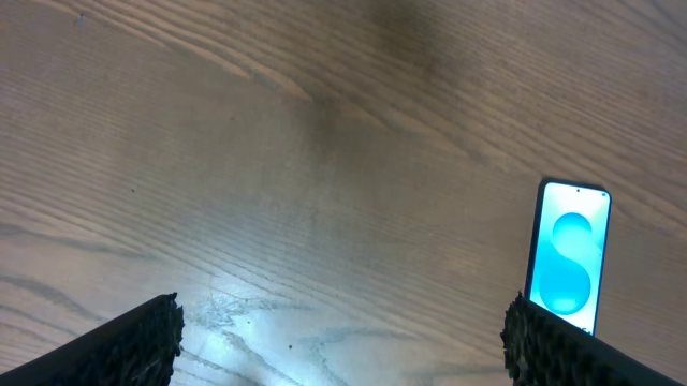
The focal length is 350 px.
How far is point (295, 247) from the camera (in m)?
0.321
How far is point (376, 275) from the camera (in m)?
0.329
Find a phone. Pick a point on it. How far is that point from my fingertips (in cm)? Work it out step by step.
Where the fingertips would meet: at (342, 316), depth ≈ 9.5 cm
Phone: at (573, 204), depth ≈ 34.5 cm
Forward = object depth − fingertip depth = 34.5 − 9.5 = 25.0 cm
Right of the fingertips ≈ 22.7 cm
Down from the fingertips ≈ -2.3 cm
Straight-line distance = √(forward² + right² + down²) = √(25.0² + 22.7² + (-2.3)²) = 33.8 cm
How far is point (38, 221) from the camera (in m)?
0.297
